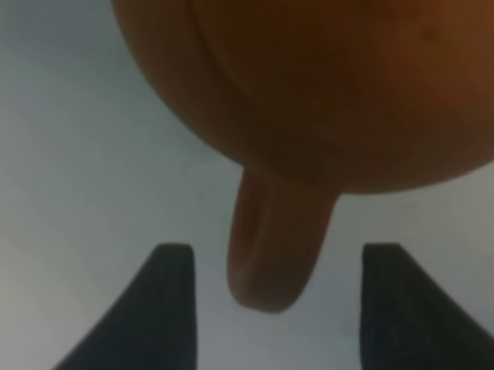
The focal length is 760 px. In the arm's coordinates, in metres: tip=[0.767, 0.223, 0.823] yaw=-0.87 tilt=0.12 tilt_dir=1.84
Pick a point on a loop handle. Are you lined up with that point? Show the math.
Loop handle: pixel (270, 253)
Spot straight below the gripper: (289, 242)
Error right in the image ~ -0.003 m
Error up in the image ~ -0.002 m
Image right, in the arm's axes = (cos(yaw), sin(yaw)) = (cos(-0.87), sin(-0.87)) = (0.645, -0.764)
Image up, in the arm's axes = (-sin(yaw), cos(yaw)) = (0.764, 0.645)
Move = error right * image right + error up * image up = -0.003 * (0.645, -0.764) + (-0.002) * (0.764, 0.645) = (-0.003, 0.001) m
New position = tip + move = (0.767, 0.223) + (-0.003, 0.001) = (0.764, 0.224) m
Length of the move = sqrt((-0.003)**2 + 0.001**2) = 0.003 m
Lined up (within 0.02 m)? 0.003 < 0.02, so yes
